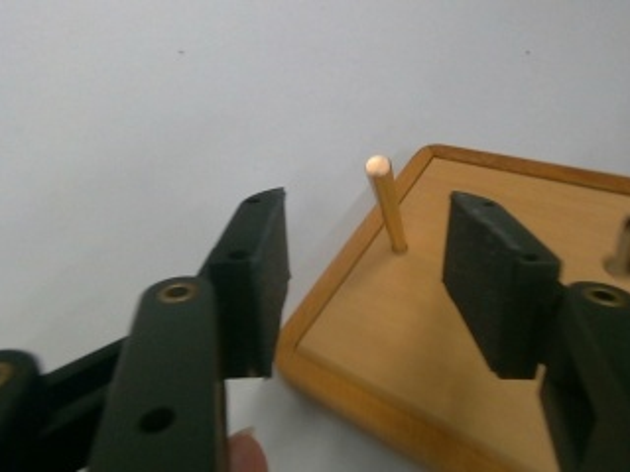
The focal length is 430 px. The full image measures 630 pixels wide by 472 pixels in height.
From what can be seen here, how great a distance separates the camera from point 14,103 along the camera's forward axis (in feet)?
0.66

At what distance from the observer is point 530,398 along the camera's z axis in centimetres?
11.2

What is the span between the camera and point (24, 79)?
209 millimetres

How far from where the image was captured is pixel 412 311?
0.499ft

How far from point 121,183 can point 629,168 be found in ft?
0.84

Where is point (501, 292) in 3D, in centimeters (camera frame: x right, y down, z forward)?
(3.6, 1.1, 8.0)

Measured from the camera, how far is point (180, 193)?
7.34 inches

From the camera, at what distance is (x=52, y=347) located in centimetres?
15.1

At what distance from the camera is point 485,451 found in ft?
0.34

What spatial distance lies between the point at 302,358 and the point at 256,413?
0.02 m

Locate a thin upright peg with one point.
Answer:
(384, 203)

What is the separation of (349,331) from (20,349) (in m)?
0.11

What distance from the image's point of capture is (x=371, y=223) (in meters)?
0.18

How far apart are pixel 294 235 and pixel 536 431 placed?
0.370ft

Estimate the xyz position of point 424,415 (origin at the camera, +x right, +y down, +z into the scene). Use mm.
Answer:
(34, 56, 130)

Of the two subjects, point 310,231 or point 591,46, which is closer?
point 310,231

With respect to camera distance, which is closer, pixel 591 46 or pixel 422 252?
pixel 422 252

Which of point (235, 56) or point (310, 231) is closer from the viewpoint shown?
point (310, 231)
